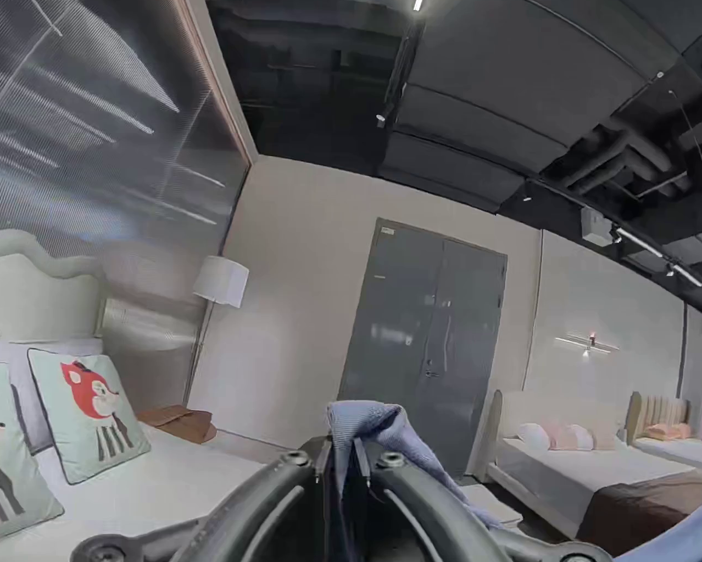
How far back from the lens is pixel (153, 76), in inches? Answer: ~48 in
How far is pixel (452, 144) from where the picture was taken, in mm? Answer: ~2340 mm
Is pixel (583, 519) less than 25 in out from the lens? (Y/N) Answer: N
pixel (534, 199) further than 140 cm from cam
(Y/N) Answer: Y
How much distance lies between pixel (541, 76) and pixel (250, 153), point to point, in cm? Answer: ~257 cm
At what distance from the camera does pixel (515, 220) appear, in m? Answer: ~3.18 m
